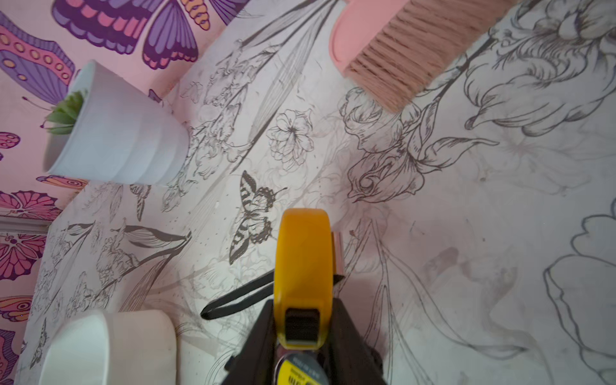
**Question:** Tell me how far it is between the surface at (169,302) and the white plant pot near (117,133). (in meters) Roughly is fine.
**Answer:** Approx. 0.19 meters

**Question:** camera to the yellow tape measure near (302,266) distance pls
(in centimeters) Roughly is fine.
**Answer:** Approx. 8 centimeters

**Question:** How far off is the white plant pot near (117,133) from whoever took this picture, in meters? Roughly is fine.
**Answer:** Approx. 0.23 meters

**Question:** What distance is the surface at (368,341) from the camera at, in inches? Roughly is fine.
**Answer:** Approx. 5 inches

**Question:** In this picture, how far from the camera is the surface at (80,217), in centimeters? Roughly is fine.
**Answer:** Approx. 50 centimeters

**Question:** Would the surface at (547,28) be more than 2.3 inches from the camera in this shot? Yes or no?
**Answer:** Yes

